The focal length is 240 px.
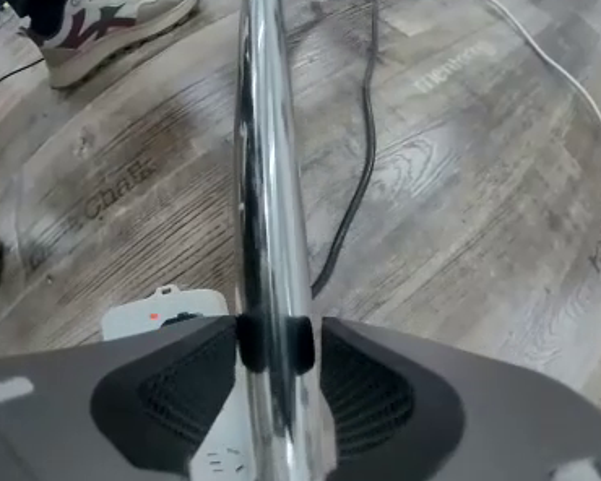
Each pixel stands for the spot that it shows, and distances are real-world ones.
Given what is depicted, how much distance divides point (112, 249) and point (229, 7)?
0.36 m

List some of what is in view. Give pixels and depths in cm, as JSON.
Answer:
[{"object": "chrome wand tube", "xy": [259, 119], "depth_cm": 10.5}]

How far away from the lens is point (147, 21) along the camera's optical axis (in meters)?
0.22

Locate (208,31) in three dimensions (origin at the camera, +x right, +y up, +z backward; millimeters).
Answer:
(-118, 272, -240)

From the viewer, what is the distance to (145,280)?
18.4 cm

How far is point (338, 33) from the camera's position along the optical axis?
0.759ft

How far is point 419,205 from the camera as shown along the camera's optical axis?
0.19 meters

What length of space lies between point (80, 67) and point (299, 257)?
16.15 inches

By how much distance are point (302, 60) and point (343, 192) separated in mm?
159

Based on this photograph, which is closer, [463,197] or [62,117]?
[463,197]

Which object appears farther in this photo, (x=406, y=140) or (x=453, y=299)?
(x=406, y=140)

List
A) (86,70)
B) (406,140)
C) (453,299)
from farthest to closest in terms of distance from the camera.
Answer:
(86,70) → (406,140) → (453,299)

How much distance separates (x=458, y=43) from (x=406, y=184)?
0.23 meters

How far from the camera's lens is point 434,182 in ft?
0.64

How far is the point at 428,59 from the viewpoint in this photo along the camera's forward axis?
8.68 inches

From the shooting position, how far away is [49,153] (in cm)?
21.5

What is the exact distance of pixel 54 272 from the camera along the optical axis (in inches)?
7.33

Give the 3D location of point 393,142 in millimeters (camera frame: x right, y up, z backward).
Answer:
(84, 85, -202)
